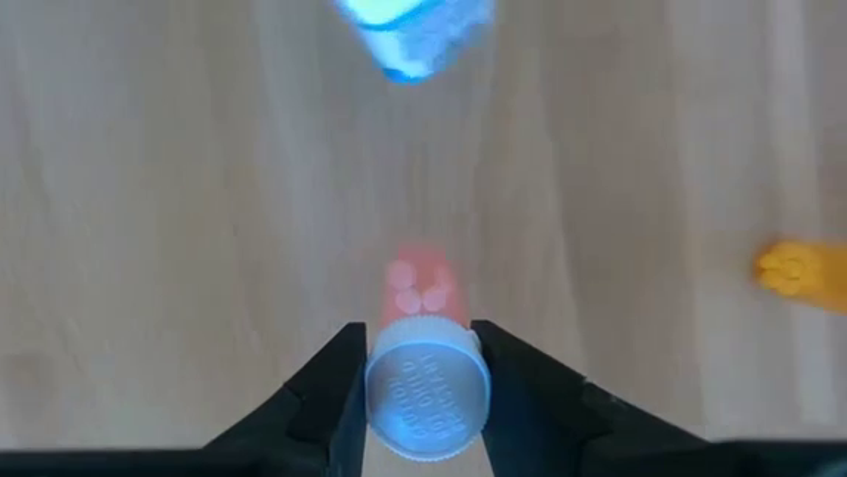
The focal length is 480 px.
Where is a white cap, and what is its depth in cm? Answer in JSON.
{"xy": [425, 371], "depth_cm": 9.0}
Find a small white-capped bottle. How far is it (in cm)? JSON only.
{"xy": [415, 30], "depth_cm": 11.1}
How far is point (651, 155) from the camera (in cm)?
18.2
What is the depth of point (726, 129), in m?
0.18
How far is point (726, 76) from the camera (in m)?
0.17
